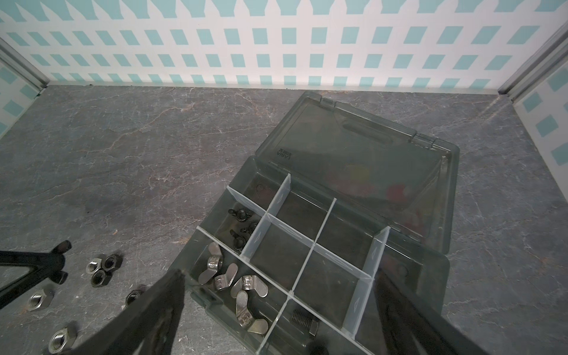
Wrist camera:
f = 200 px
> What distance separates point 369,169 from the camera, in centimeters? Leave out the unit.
35.3
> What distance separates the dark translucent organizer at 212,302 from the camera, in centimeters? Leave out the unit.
24.3
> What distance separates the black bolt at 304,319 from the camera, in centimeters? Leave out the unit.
25.0
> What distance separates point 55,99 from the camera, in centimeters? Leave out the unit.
51.5
